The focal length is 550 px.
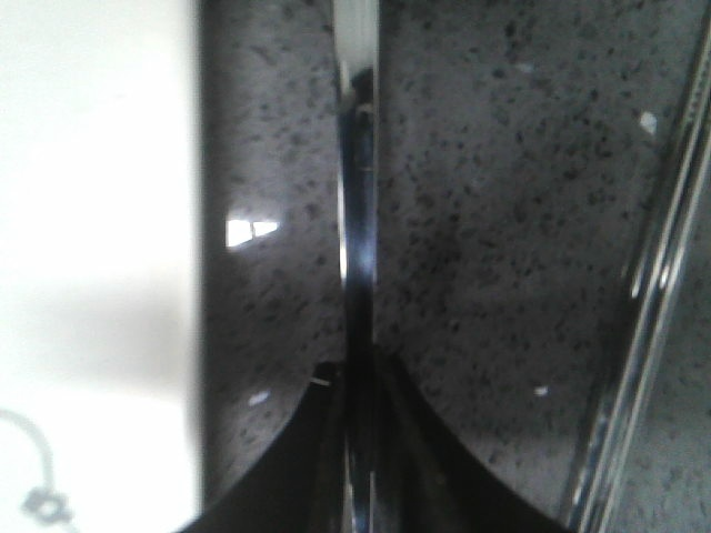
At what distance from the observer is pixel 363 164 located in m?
0.12

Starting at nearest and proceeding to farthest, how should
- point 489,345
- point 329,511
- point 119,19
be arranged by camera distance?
point 329,511, point 119,19, point 489,345

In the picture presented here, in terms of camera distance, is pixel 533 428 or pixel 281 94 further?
pixel 533 428

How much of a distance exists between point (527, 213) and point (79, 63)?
98mm

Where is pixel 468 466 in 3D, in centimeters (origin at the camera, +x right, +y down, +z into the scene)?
(1.6, 2.9, 7.4)

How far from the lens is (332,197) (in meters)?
0.12

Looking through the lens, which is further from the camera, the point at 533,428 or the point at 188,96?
the point at 533,428

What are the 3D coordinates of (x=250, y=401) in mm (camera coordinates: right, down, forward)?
(-24, 36, 132)

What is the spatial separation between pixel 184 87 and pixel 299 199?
3.2 centimetres

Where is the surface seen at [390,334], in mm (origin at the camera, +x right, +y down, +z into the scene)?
(9, 19, 128)

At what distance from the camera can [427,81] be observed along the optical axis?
11.3 cm

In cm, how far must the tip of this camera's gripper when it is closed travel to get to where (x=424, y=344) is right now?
2.2

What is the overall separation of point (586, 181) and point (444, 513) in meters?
0.08

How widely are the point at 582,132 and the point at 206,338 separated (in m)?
0.10

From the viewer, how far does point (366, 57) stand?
11.1 cm

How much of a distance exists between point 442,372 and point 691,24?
0.09 m

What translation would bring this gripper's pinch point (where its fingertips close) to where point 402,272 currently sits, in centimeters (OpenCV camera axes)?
(0.9, -2.8, 0.8)

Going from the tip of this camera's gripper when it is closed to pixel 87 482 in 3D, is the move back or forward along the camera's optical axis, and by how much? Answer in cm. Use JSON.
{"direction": "forward", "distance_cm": 1.9}

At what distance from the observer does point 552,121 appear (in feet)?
0.38

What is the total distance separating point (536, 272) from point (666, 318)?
33 millimetres

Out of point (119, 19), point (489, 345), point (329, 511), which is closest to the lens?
point (329, 511)

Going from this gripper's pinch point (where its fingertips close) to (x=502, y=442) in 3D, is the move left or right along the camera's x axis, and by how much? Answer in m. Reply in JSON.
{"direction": "right", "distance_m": 0.035}

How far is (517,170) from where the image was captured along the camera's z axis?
0.12 metres

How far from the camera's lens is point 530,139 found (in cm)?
11.7

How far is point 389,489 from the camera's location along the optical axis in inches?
3.46

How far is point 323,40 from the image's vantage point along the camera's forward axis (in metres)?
0.11
